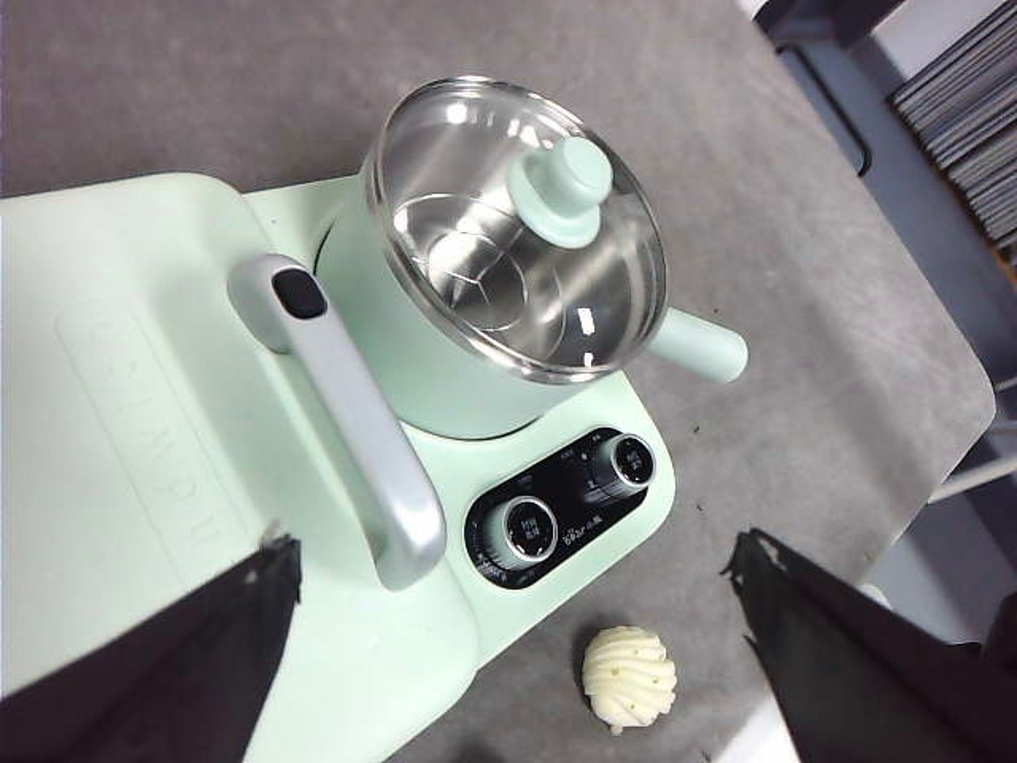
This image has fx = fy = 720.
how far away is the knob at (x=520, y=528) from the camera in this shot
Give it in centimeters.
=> 34.6 cm or so.
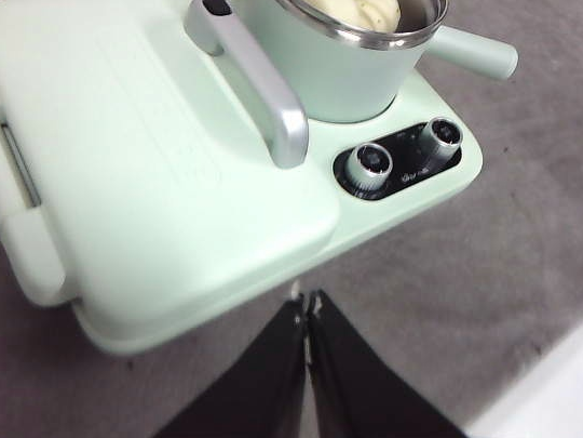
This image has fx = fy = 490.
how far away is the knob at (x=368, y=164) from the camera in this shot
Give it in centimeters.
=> 36.6 cm or so.
